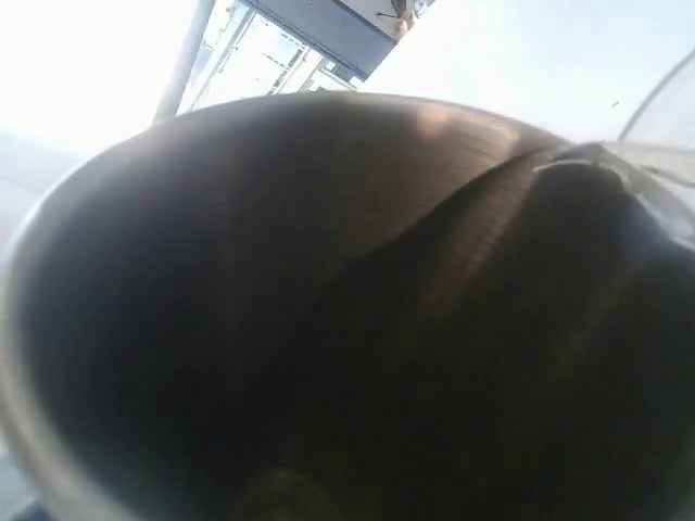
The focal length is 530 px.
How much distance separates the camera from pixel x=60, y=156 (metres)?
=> 0.59 m
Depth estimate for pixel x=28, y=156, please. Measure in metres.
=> 0.57 m
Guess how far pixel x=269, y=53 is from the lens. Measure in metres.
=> 2.62 m
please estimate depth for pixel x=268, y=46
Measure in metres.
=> 2.60 m
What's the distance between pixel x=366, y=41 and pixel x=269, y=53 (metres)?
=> 0.72 m
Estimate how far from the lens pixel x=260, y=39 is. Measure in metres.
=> 2.57 m
